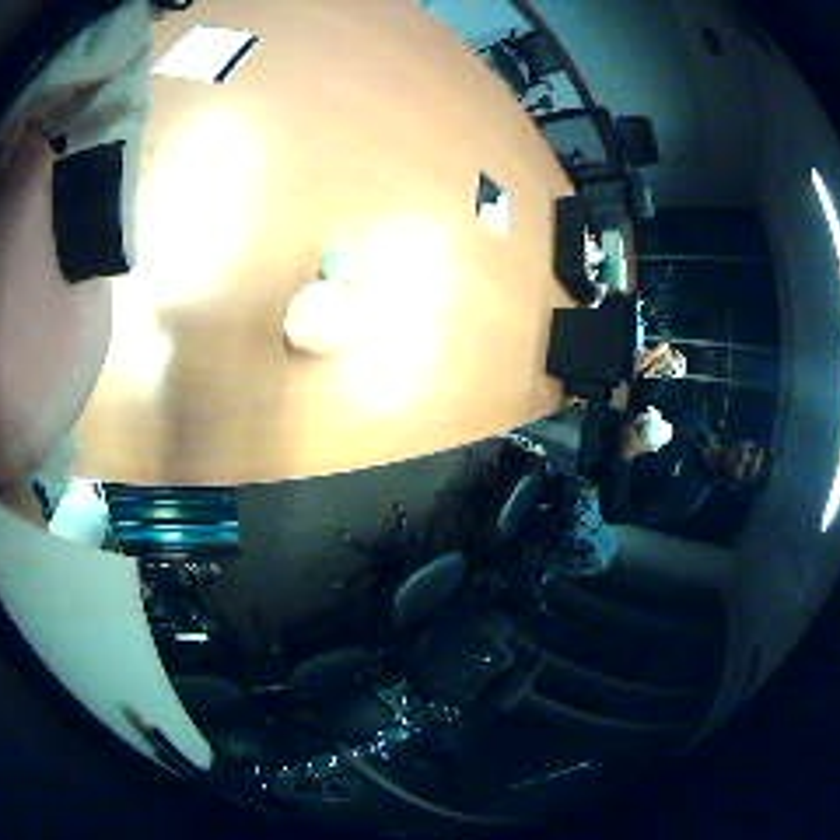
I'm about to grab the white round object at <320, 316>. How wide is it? Close to 93 millimeters.
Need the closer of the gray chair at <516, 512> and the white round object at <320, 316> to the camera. The white round object is closer to the camera.
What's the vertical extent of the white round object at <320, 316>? Its top is 88 millimeters up.
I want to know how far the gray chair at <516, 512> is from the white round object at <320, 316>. I'd say 1962 millimeters.
